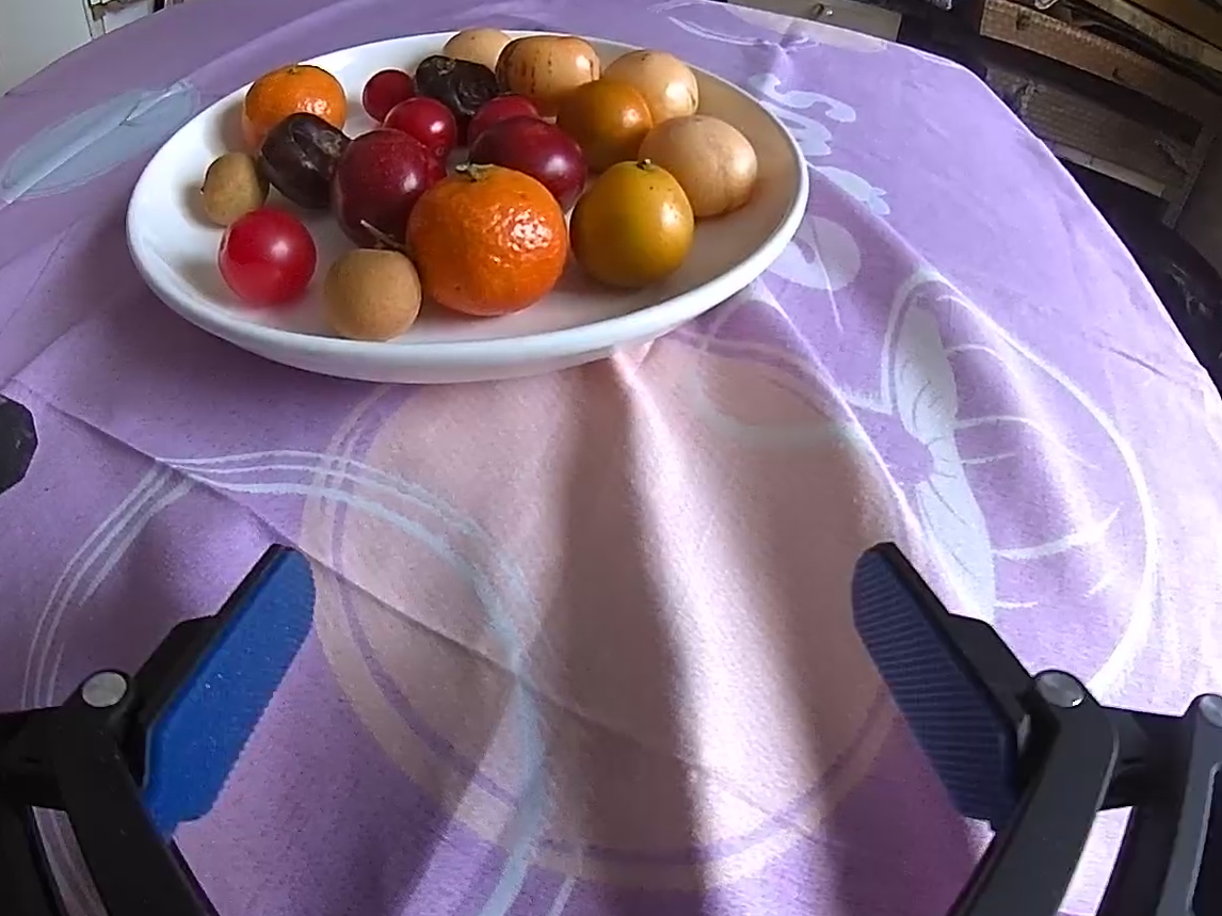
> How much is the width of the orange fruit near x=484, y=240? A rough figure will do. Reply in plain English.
The orange fruit near x=484, y=240 is roughly 5 centimeters across.
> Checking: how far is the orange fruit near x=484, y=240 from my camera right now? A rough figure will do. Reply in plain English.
The z-distance from the camera to the orange fruit near x=484, y=240 is 18 centimeters.
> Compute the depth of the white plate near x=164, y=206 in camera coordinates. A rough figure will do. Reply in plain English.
From where the picture was taken, the white plate near x=164, y=206 is about 21 centimeters away.
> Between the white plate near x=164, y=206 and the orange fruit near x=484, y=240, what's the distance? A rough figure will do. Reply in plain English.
The estimated distance from the orange fruit near x=484, y=240 to the white plate near x=164, y=206 is 14 centimeters.
